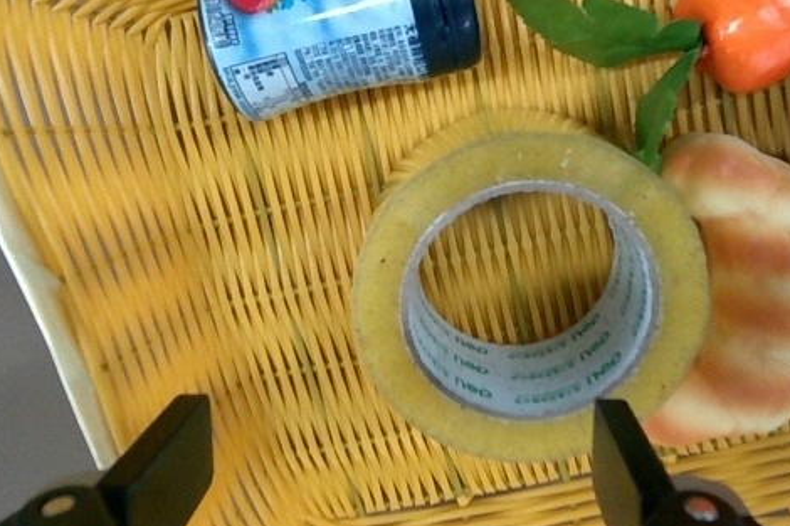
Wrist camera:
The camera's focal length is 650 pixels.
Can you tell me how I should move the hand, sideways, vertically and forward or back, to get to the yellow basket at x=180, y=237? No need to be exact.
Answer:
left 9 centimetres / up 3 centimetres / forward 9 centimetres
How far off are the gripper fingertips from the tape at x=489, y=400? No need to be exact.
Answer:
around 6 centimetres
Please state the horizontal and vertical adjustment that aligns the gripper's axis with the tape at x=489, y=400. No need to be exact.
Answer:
right 2 centimetres / down 2 centimetres
